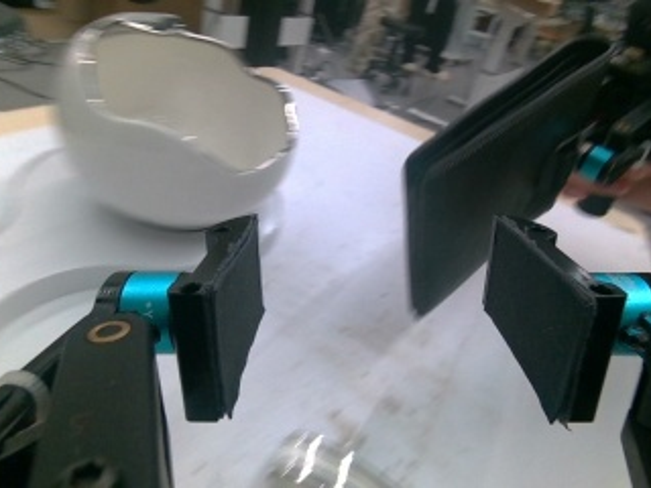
Q: Let me know how far beyond the spot at pixel x=45, y=308 the spot at pixel x=308, y=70 sits along the viewing direction. [centimeters]
A: 260.4
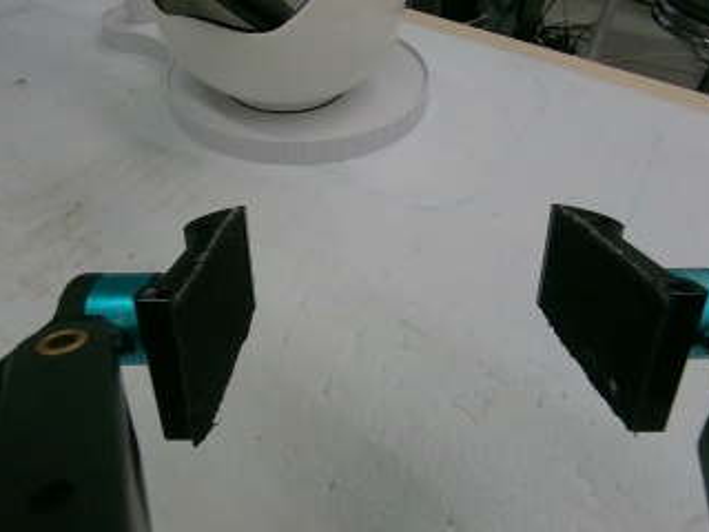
Q: Let me know how far beyond the spot at pixel x=114, y=495 the white bowl at pixel x=291, y=54 sits along the viewing direction. [centimeters]
A: 17.6
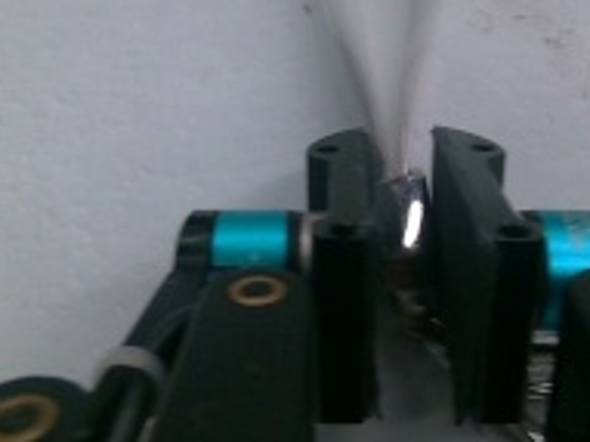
Q: Let me know how far beyond the spot at pixel x=325, y=171 the spot at pixel x=162, y=128 sits along the viewing direction. [centimeters]
A: 3.2
